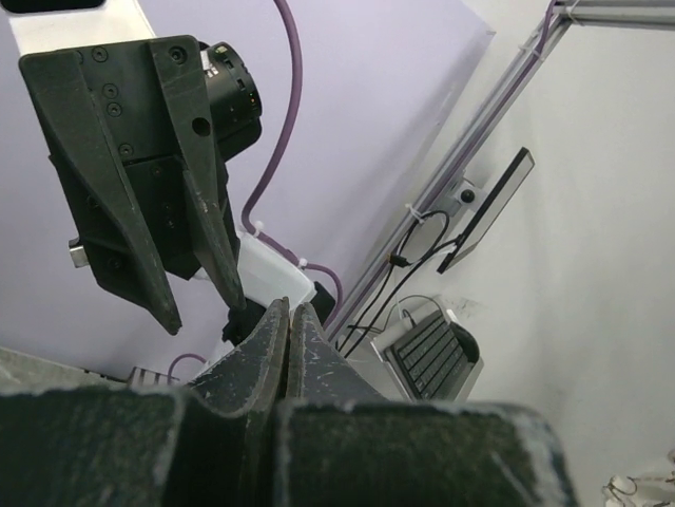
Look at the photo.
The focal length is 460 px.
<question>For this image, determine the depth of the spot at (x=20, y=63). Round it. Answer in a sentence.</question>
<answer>The spot at (x=20, y=63) sits 17cm from the camera.</answer>
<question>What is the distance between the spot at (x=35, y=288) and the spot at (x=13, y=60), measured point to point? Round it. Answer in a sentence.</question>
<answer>The vector from the spot at (x=35, y=288) to the spot at (x=13, y=60) has a length of 37cm.</answer>
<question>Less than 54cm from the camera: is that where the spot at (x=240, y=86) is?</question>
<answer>yes</answer>
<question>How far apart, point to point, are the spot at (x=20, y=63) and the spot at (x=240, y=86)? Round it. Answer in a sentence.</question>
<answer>The distance of the spot at (x=20, y=63) from the spot at (x=240, y=86) is about 15cm.</answer>
